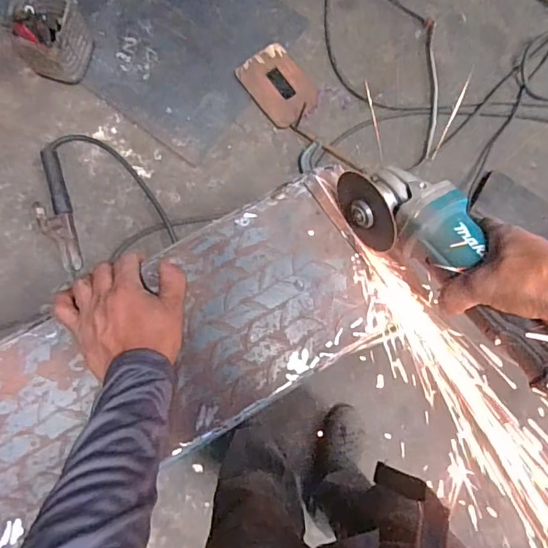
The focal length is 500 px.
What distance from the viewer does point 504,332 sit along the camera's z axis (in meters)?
0.446

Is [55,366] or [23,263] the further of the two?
[23,263]

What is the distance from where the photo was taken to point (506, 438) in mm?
533

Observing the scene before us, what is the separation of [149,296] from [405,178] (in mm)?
281

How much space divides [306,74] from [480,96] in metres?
0.510

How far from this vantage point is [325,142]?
1.389 meters

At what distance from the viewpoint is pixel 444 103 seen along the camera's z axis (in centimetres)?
142.5

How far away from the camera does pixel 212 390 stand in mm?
532

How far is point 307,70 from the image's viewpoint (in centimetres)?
139.8

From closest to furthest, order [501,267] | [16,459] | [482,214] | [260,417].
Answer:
[501,267], [16,459], [260,417], [482,214]

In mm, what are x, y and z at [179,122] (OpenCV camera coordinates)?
(-257, -414, 1370)

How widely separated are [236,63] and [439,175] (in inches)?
25.52

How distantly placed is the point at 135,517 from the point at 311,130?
3.888ft

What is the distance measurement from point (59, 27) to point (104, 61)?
7.03 inches

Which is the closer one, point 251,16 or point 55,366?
point 55,366

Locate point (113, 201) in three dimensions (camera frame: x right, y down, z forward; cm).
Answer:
(-41.4, -18.7, 130.4)

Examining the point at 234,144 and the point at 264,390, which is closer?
the point at 264,390

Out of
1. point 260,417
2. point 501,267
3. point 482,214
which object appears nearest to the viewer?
point 501,267

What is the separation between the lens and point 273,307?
0.544 m

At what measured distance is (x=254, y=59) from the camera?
1.384 meters

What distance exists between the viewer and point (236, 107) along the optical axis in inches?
54.28

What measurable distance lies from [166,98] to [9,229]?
0.534 m

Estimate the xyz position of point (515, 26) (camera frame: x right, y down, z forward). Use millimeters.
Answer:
(726, -742, 1486)
